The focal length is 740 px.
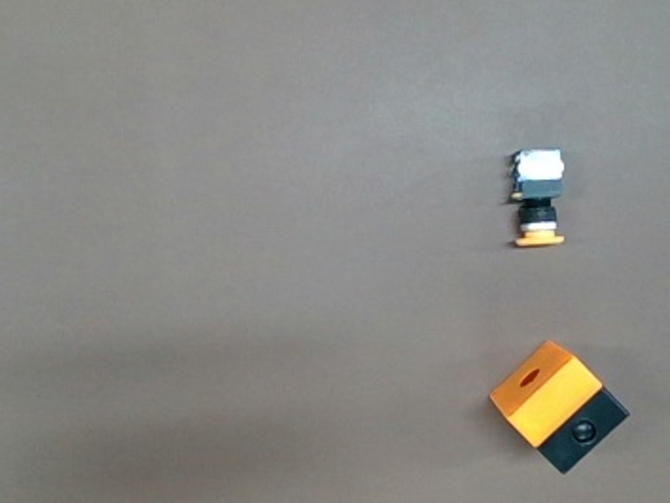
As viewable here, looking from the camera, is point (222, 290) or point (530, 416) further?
point (222, 290)

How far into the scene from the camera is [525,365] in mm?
630

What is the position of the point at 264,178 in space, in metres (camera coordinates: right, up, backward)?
(-0.061, 0.061, -0.631)

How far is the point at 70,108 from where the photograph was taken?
628mm

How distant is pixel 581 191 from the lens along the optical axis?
0.63 meters

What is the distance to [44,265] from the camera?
637mm

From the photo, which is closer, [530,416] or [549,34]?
[530,416]

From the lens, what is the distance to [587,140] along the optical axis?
62.6 cm

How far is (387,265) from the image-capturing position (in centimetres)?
63.4

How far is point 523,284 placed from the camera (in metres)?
0.63

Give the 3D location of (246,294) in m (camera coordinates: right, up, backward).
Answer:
(-0.077, -0.038, -0.637)

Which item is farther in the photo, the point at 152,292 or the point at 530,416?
the point at 152,292

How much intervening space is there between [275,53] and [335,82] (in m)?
0.06

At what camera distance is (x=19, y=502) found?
65.0 cm

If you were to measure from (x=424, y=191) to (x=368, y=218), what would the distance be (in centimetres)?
5.3

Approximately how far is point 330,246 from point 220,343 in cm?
12.8

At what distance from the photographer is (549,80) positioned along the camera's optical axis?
24.55 inches

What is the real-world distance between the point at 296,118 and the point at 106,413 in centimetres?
30.9

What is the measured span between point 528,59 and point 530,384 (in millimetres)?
270

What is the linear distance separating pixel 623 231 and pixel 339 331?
0.26m

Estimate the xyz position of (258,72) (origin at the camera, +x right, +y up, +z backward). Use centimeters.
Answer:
(-6.5, 14.9, -62.5)
